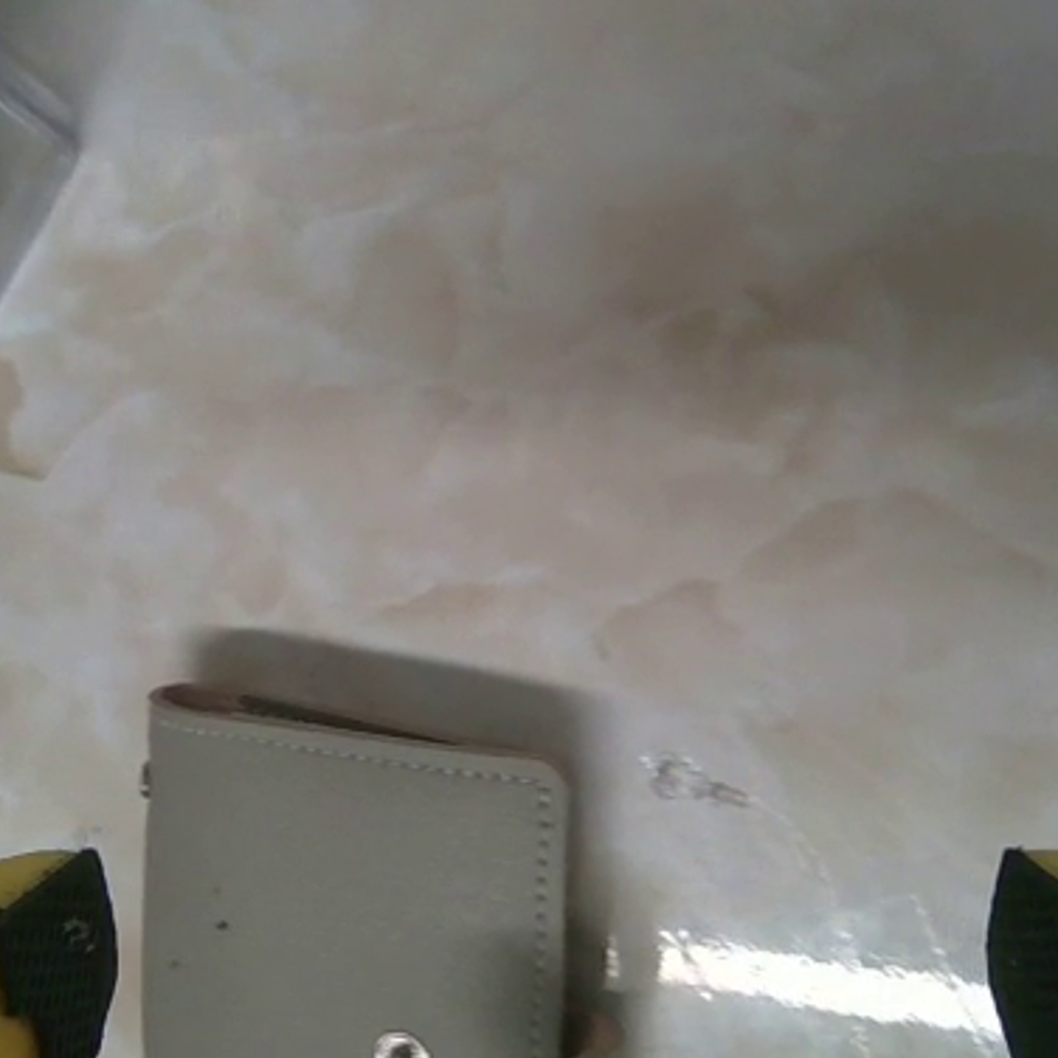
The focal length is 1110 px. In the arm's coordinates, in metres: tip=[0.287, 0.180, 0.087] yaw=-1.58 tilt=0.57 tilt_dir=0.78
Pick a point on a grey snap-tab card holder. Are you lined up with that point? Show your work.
Grey snap-tab card holder: pixel (355, 882)
Spot straight below the gripper: (765, 696)
Offset right in the image ≈ -0.063 m
Offset up in the image ≈ -0.033 m
Image right, in the arm's axes = (cos(yaw), sin(yaw)) = (cos(-1.58), sin(-1.58)) = (-0.009, -1.000)
Image up, in the arm's axes = (-sin(yaw), cos(yaw)) = (1.000, -0.009)
Move = offset right × image right + offset up × image up = -0.063 × (-0.009, -1.000) + (-0.033) × (1.000, -0.009) = (-0.032, 0.063) m
Goal = tip + move = (0.287, 0.180) + (-0.032, 0.063) = (0.255, 0.243) m
Distance to move = √((-0.032)² + 0.063²) = 0.071 m
Lined up (within 0.02 m)? 0.071 ≥ 0.02, so no
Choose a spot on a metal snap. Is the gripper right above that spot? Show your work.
Metal snap: pixel (398, 1053)
Spot straight below the gripper: (765, 696)
Offset right in the image ≈ -0.057 m
Offset up in the image ≈ -0.064 m
Image right, in the arm's axes = (cos(yaw), sin(yaw)) = (cos(-1.58), sin(-1.58)) = (-0.009, -1.000)
Image up, in the arm's axes = (-sin(yaw), cos(yaw)) = (1.000, -0.009)
Move = offset right × image right + offset up × image up = -0.057 × (-0.009, -1.000) + (-0.064) × (1.000, -0.009) = (-0.063, 0.058) m
Goal = tip + move = (0.287, 0.180) + (-0.063, 0.058) = (0.224, 0.238) m
Distance to move = √((-0.063)² + 0.058²) = 0.086 m
Lined up (within 0.02 m)? 0.086 ≥ 0.02, so no
